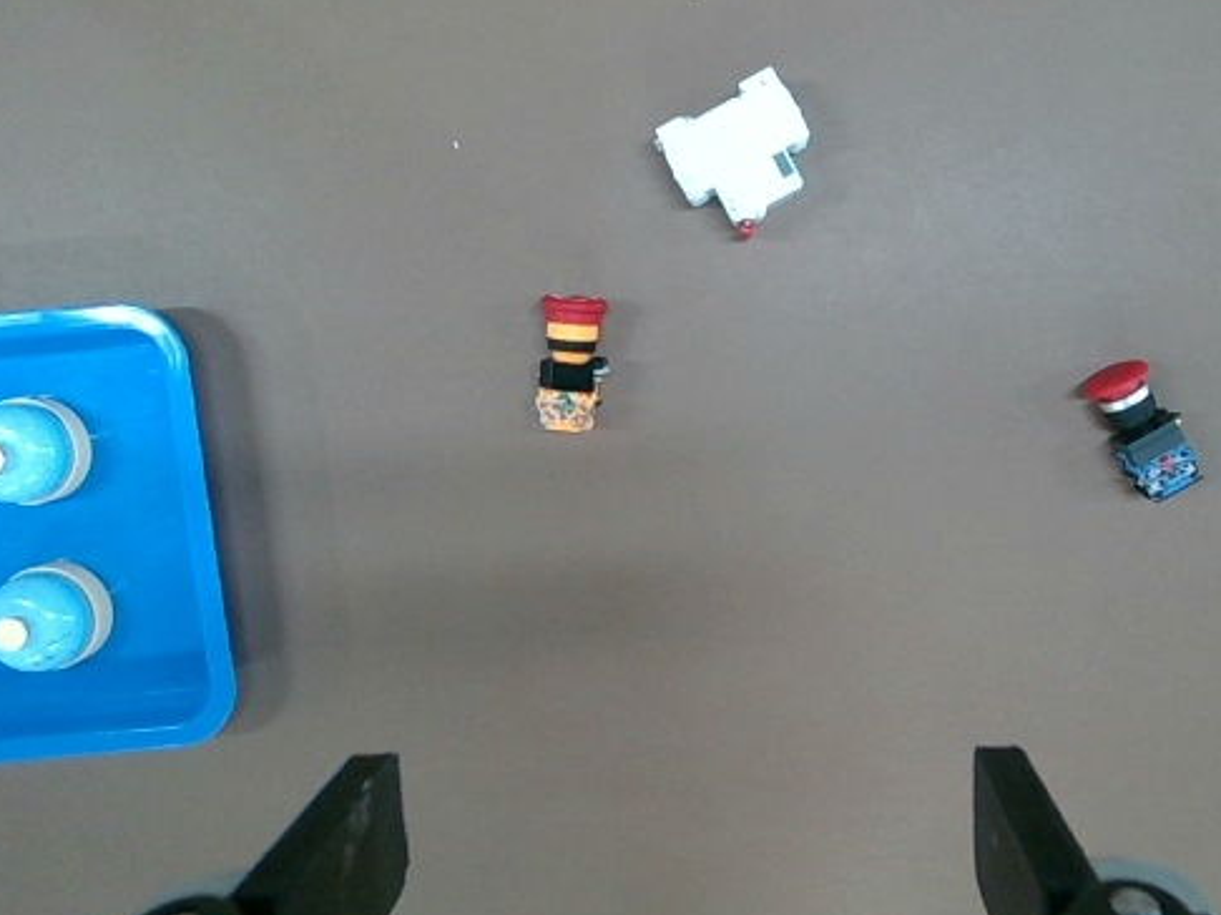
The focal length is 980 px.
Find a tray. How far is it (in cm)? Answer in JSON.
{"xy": [157, 687], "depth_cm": 59.5}
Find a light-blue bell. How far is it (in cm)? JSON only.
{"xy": [23, 448], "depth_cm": 54.7}
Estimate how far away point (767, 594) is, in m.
0.592
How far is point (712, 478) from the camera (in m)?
0.585
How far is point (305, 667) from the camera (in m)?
0.598
